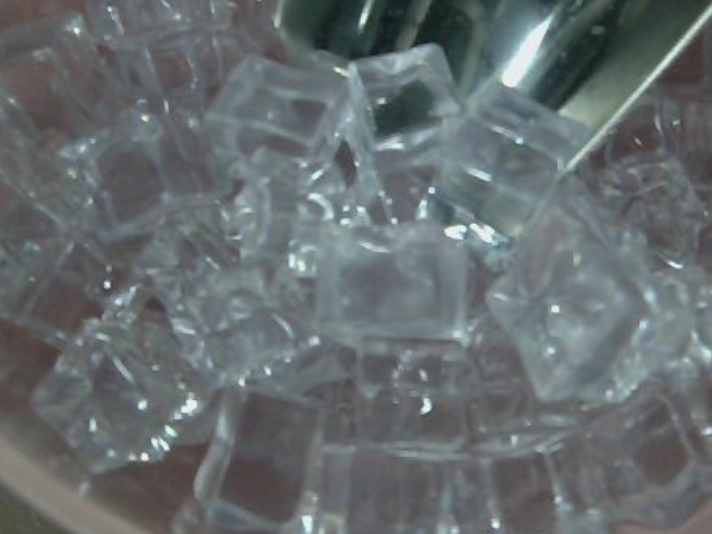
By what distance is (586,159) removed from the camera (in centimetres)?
17.1

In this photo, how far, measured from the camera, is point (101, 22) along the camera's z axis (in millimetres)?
165

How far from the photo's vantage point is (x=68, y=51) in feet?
0.516

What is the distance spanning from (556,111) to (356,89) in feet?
0.109

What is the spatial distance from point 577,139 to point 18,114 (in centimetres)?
11.0

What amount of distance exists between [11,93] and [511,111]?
10.0 centimetres

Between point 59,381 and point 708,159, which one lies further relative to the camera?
point 708,159

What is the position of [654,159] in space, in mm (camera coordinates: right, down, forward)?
(71, -26, 172)

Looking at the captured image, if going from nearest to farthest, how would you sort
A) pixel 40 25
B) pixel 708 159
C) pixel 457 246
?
pixel 457 246 < pixel 40 25 < pixel 708 159

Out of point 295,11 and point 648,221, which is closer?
point 295,11

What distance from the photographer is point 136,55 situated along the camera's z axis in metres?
0.166

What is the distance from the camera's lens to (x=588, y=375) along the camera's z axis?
0.113 meters

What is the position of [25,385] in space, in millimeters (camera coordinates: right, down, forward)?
(-50, 18, 115)

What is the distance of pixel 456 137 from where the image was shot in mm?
118

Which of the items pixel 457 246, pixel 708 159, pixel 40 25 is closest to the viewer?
pixel 457 246

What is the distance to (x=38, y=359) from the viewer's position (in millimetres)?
128

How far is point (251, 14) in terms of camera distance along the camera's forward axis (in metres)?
0.180

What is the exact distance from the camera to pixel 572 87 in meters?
0.119

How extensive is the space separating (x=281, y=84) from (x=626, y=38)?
0.188 feet

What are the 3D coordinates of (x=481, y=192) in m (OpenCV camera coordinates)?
(0.020, -0.012, 0.116)

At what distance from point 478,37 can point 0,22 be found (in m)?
0.101

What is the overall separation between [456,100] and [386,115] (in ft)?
0.039

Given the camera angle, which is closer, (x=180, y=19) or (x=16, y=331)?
(x=16, y=331)
